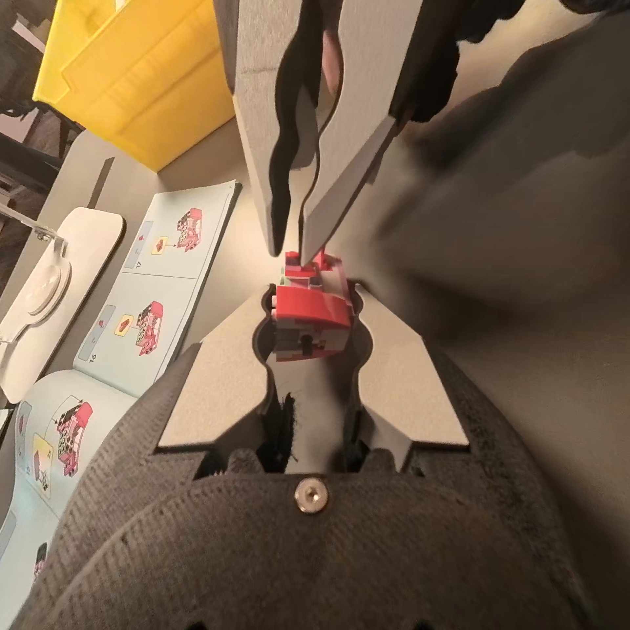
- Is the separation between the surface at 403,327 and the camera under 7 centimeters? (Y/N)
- N
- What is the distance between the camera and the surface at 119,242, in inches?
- Around 11.6 inches
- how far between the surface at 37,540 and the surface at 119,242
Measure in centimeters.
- Around 26.8 centimeters
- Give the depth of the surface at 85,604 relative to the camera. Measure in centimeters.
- Around 3.8 centimeters
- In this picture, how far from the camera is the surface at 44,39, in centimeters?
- Around 174.3 centimeters
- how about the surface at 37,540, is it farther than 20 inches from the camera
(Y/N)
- N
